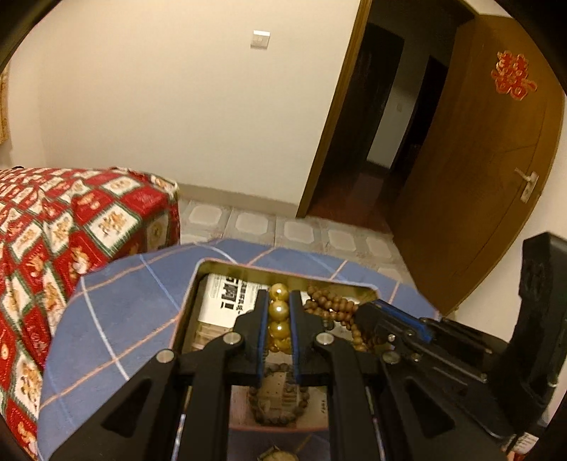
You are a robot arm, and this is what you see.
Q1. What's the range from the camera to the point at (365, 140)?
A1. around 250.5 cm

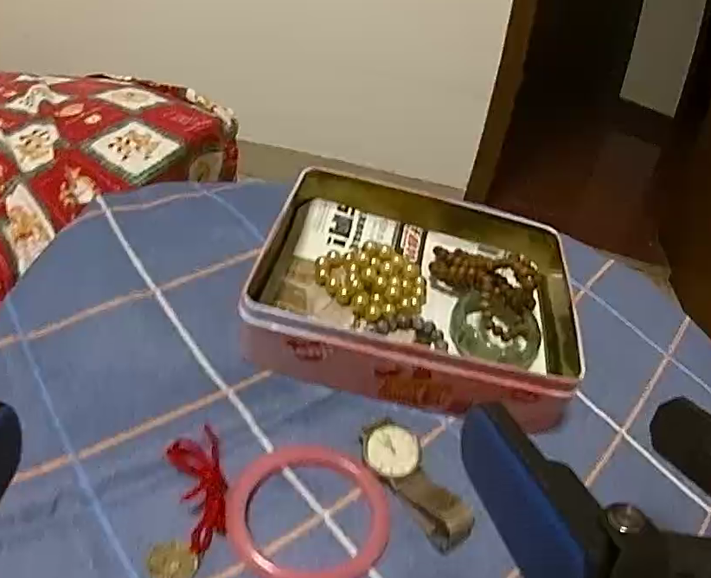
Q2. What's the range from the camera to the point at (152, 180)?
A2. around 44.7 cm

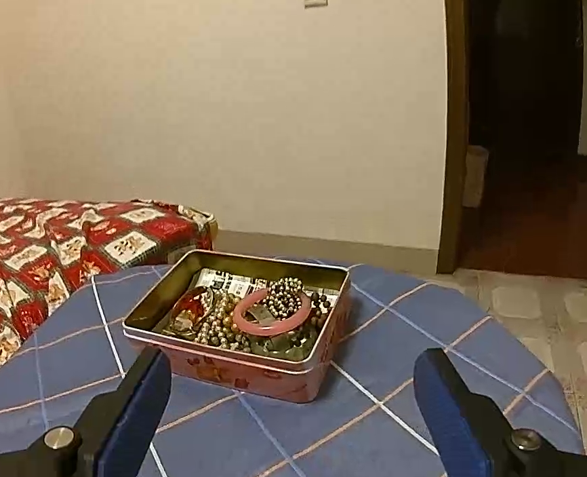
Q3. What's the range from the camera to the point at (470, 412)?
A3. around 8.4 cm

